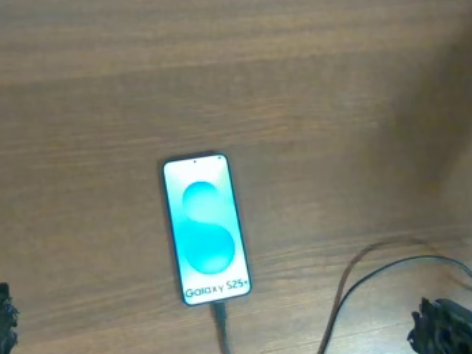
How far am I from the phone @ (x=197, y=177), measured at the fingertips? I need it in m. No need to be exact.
approx. 0.40 m

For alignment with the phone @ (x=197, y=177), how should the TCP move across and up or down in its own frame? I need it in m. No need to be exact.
0.03 m to the left and 0.16 m down

